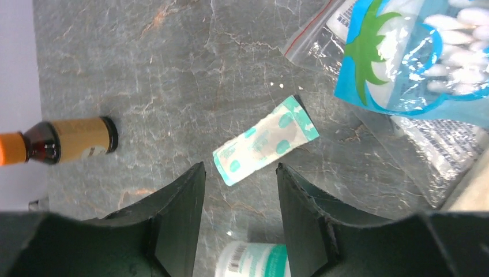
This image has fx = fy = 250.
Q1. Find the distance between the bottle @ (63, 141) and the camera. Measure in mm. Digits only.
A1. 238

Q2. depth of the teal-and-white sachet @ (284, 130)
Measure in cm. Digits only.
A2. 17.2

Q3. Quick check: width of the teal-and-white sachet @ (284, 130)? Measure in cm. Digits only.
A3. 3.0

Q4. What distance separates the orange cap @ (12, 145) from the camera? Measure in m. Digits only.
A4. 0.212

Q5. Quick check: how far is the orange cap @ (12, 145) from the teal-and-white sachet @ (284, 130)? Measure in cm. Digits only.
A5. 23.0

